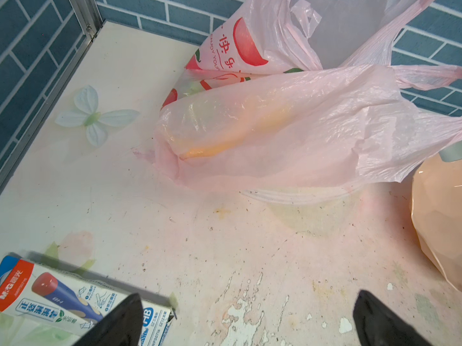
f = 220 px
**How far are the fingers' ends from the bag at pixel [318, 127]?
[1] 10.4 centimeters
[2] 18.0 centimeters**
2

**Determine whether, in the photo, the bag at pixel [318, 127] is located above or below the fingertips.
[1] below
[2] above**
2

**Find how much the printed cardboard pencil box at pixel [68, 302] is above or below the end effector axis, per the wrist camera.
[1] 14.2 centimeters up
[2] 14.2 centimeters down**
2

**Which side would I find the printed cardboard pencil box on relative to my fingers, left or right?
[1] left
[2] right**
1

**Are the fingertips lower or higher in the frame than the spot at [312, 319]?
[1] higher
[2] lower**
1

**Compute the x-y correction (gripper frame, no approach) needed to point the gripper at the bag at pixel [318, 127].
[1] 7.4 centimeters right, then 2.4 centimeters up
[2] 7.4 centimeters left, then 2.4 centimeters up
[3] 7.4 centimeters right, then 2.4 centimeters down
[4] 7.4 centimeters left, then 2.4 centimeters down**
1

